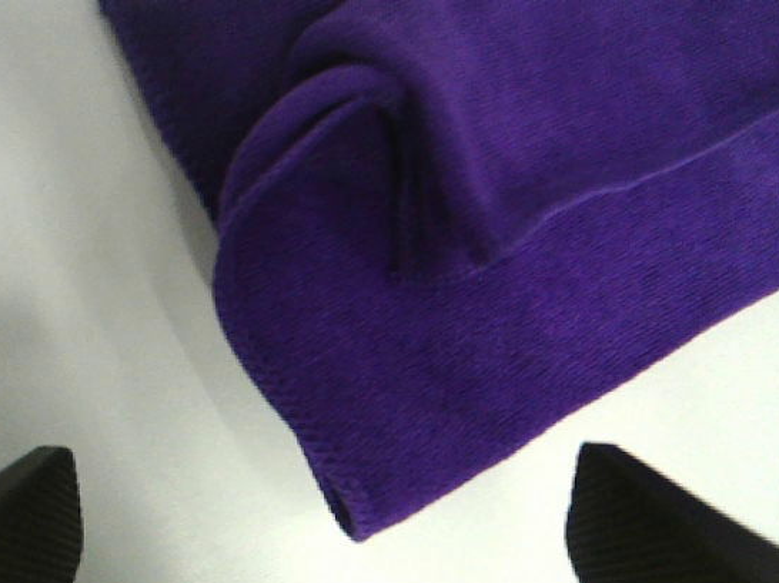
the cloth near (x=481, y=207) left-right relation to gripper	right
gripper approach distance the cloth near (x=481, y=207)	0.051 m
